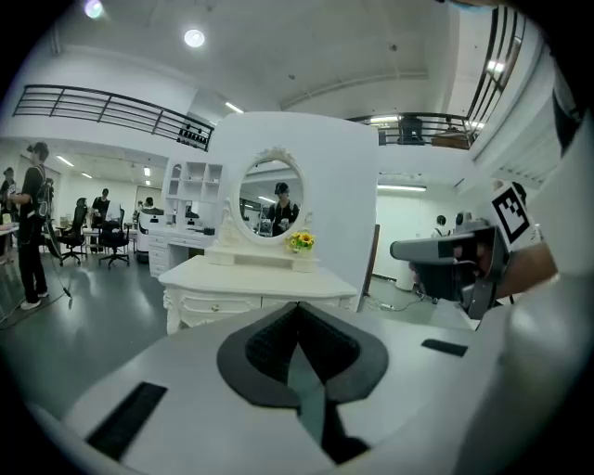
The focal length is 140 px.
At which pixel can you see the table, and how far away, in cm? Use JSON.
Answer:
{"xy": [260, 284], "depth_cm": 63.9}

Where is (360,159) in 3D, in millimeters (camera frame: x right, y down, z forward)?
(568, -685, 1088)

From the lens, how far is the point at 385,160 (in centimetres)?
235.5

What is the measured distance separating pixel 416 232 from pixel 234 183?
3952 mm

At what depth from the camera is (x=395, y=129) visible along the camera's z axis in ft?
7.010

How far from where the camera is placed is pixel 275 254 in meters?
0.903

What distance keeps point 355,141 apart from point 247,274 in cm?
141.7

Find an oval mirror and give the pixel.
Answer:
(270, 197)

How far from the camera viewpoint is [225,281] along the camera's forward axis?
1.963ft

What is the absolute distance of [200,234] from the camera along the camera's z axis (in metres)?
1.872

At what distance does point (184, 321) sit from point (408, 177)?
4322 mm

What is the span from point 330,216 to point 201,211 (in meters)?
2.945

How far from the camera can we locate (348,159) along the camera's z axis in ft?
3.718

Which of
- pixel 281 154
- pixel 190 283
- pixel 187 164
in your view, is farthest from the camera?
pixel 187 164

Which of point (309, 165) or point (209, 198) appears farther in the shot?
point (209, 198)

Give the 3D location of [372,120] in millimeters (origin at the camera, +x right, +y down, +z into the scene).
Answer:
(1985, -3033, 2760)

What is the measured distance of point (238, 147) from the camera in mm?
2136

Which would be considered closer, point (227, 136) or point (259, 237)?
point (259, 237)

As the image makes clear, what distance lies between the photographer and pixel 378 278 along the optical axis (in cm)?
336.0
